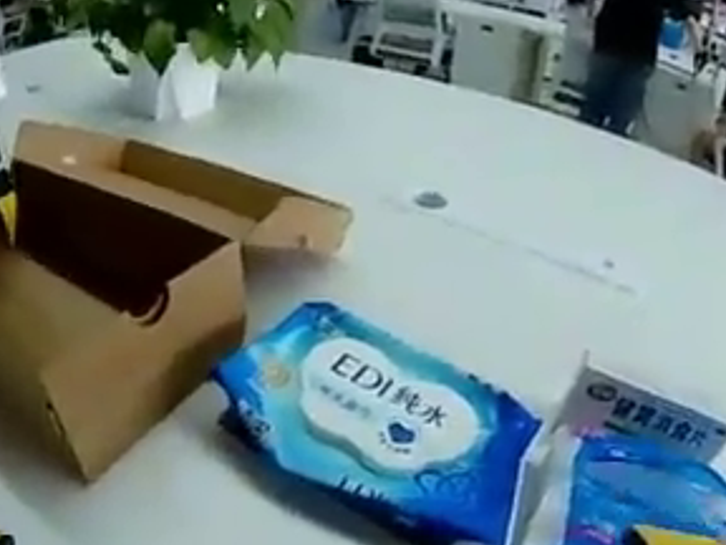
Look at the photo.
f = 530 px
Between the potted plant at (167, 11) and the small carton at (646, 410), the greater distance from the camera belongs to the potted plant.
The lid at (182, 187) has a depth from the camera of 528 millimetres.
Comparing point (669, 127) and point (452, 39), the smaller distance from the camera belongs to point (669, 127).
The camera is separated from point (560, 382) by 373 millimetres.
